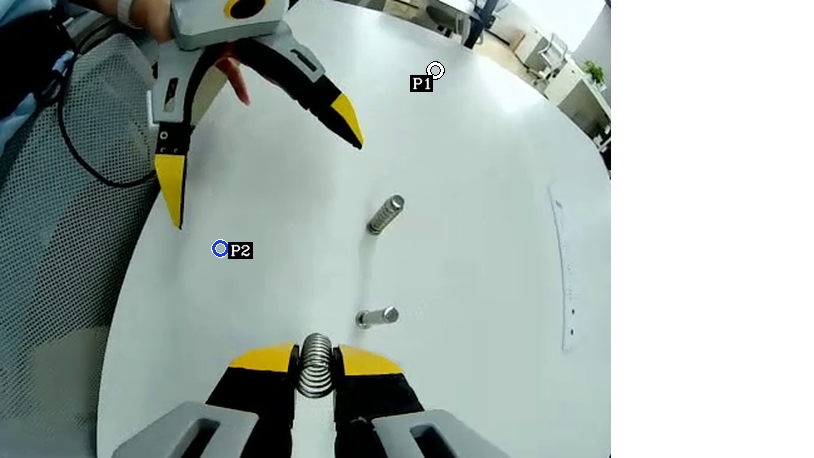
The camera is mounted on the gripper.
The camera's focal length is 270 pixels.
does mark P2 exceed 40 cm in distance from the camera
Nope.
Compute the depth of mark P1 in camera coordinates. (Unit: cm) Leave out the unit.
40.8
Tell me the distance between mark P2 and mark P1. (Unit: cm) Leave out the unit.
49.6
